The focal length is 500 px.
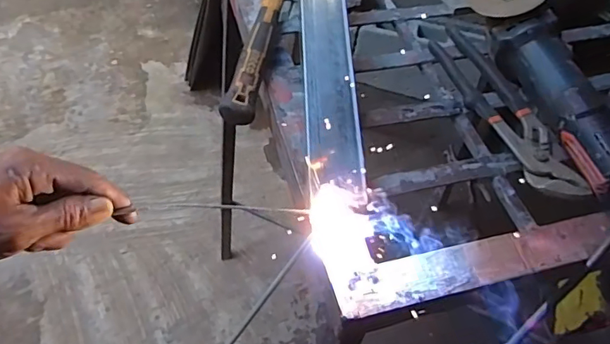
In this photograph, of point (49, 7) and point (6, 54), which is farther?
point (49, 7)

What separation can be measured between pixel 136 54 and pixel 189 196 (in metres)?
0.71

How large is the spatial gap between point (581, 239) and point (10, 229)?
0.45 m

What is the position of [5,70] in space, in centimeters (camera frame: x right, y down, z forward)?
(-106.7, -36.1, 173.1)

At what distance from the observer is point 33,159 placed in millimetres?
343

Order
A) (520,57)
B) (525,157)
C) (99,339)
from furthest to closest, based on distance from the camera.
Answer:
(99,339), (520,57), (525,157)

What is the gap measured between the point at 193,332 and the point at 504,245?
3.196 ft

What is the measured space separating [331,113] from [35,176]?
0.814 ft

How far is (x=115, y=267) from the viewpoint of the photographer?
1.33 metres

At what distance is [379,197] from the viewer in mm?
410

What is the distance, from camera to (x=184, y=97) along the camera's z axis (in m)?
1.73

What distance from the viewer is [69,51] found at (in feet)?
5.95

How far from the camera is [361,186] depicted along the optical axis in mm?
413

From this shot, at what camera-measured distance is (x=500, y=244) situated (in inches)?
16.99

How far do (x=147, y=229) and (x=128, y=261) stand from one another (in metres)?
0.10

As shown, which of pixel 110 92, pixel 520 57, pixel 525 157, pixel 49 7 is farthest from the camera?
pixel 49 7

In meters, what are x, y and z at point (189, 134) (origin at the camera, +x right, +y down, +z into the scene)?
(-0.378, -0.122, 1.609)

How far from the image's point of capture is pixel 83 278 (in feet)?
4.30

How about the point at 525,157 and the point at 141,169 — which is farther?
the point at 141,169

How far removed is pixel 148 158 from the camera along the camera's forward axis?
1546 millimetres

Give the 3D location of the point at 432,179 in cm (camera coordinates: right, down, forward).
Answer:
(11.8, 0.7, 46.3)

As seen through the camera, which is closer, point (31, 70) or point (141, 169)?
point (141, 169)

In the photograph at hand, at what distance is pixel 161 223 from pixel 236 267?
262mm
